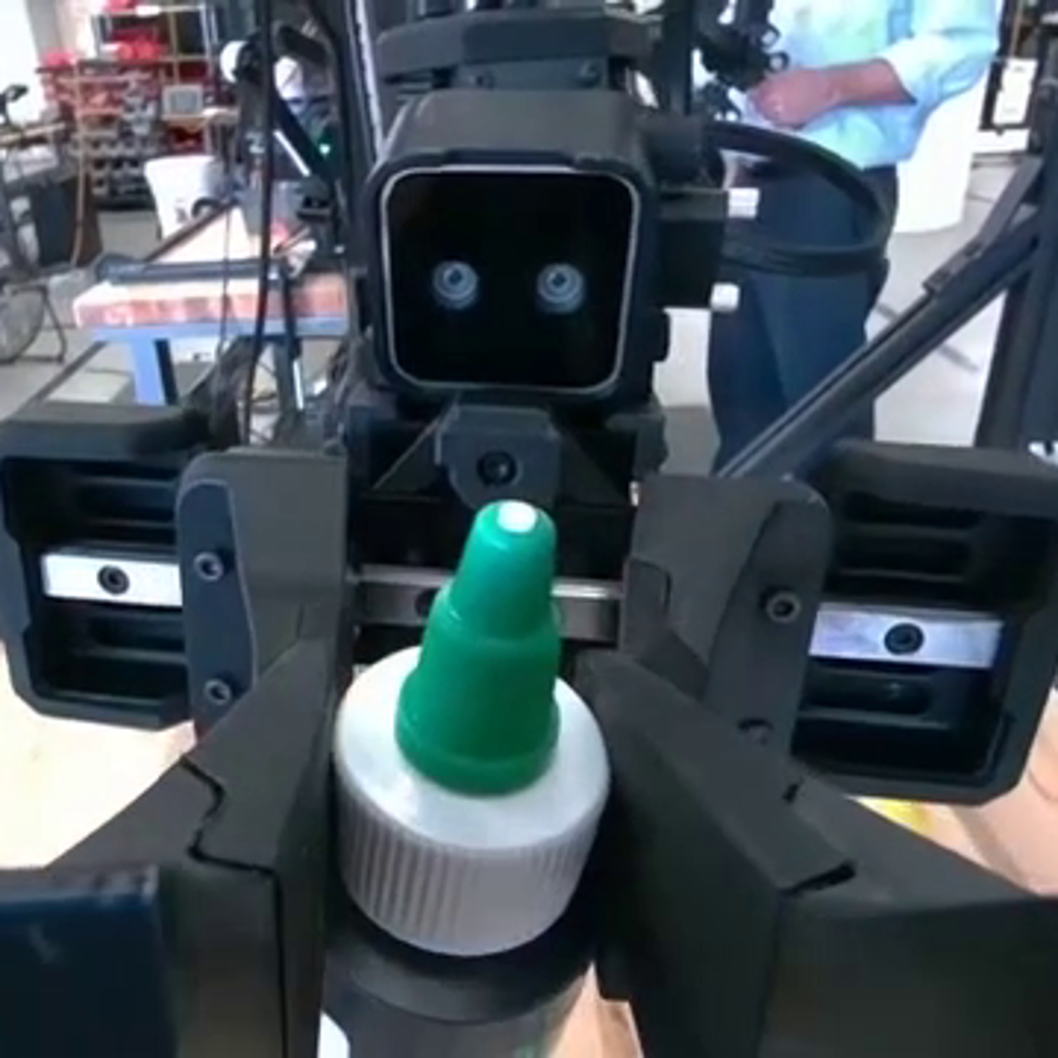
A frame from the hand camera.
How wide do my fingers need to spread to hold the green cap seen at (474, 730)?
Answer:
Approx. 12 mm
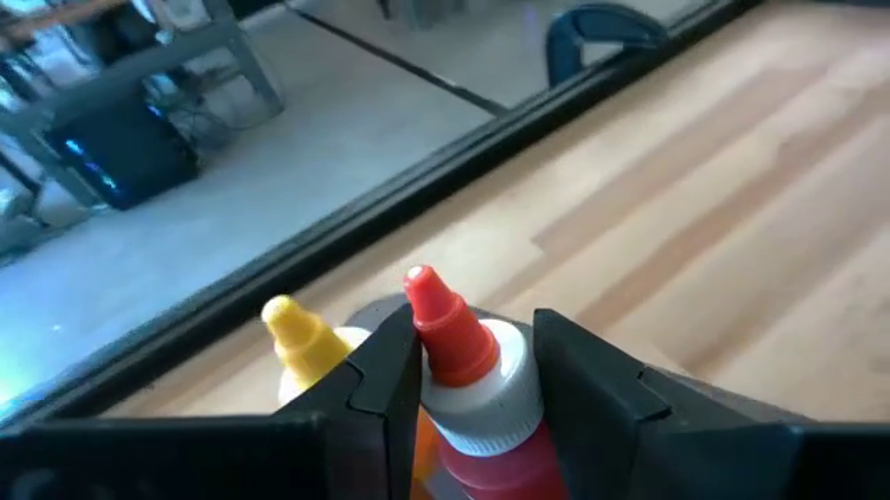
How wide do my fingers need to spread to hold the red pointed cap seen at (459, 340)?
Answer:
Approx. 11 mm
